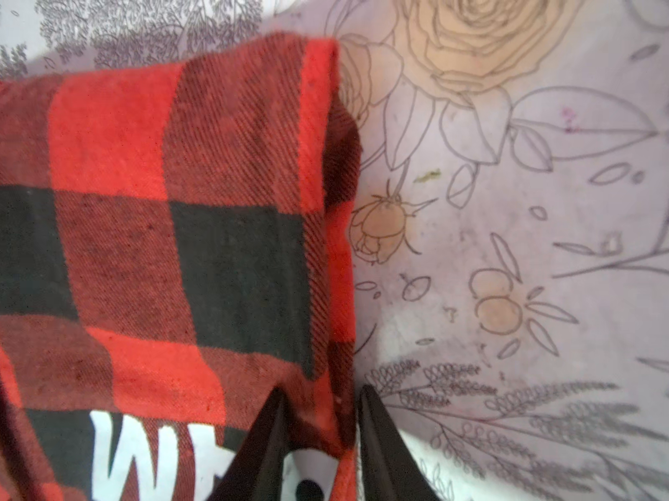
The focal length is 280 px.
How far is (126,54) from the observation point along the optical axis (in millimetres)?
108

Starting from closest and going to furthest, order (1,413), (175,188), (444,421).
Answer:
(175,188) → (444,421) → (1,413)

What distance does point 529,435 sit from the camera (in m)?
0.08

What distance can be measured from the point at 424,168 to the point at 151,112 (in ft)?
0.23

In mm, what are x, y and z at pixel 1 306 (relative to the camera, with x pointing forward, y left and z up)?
(95, 118, -19)

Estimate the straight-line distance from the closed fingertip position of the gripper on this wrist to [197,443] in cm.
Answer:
5.2

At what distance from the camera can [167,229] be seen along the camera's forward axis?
0.07m

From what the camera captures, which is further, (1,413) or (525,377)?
(1,413)

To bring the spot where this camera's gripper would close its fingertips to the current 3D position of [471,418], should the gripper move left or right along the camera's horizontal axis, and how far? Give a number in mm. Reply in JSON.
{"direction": "right", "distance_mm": 45}

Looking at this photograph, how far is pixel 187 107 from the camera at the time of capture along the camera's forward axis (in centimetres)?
6.4

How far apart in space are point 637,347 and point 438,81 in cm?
7.4

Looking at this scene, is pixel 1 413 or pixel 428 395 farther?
pixel 1 413

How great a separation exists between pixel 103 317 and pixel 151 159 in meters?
0.06

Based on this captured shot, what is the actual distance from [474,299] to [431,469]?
5.7cm

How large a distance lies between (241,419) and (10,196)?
0.10 meters

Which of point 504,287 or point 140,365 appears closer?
point 504,287

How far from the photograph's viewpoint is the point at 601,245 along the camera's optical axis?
0.218 feet

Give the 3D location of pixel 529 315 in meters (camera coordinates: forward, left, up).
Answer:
(0.075, -0.050, -0.015)

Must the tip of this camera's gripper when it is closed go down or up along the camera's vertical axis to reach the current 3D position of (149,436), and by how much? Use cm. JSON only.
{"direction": "down", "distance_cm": 2.0}

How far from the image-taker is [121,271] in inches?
3.14

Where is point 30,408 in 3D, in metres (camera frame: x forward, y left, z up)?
(0.110, 0.123, -0.060)

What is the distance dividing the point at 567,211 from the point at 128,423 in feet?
0.52

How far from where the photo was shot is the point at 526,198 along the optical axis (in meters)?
0.07

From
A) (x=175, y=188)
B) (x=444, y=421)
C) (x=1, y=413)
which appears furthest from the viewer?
(x=1, y=413)

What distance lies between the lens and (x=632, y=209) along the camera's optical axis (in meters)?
0.06

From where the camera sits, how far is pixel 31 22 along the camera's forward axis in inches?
5.00

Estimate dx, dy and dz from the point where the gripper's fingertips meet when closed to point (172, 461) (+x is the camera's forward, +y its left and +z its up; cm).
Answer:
(1.4, 5.8, -2.9)
